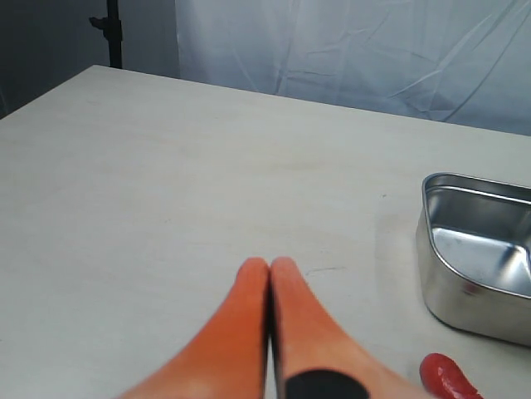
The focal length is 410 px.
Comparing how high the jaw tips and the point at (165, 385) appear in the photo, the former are higher.
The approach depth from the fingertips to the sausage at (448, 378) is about 10 cm.
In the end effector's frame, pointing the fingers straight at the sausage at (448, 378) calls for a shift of 12 cm right and 14 cm down.
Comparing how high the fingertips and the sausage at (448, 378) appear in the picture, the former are higher.
